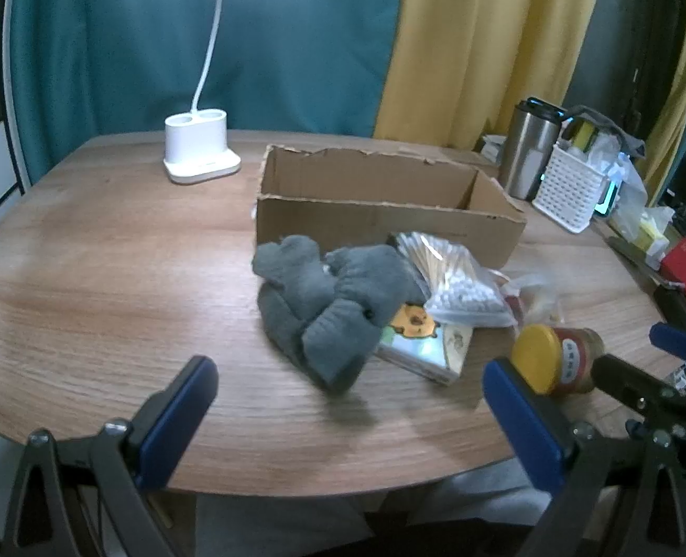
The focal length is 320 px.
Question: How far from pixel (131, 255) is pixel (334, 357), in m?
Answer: 0.226

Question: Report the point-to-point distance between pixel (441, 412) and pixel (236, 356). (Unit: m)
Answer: 0.147

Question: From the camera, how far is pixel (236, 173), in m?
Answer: 0.412

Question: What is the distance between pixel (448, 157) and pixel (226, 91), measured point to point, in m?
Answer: 0.449

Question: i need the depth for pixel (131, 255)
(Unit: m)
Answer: 0.265

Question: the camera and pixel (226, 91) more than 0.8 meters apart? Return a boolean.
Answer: False

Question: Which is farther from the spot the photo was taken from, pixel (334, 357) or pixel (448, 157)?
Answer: pixel (448, 157)

